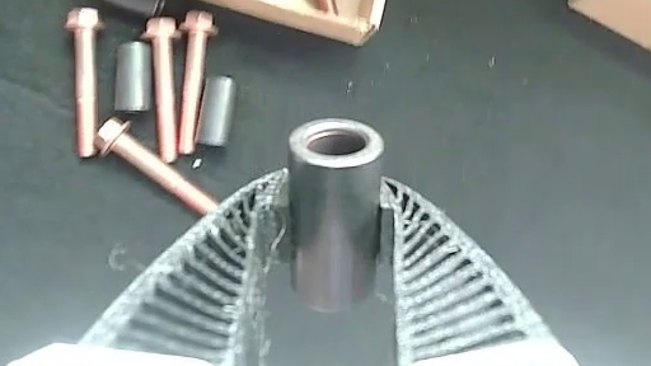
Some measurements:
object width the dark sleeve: 0.019 m
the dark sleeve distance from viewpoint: 0.117 m
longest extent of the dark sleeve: 0.042 m
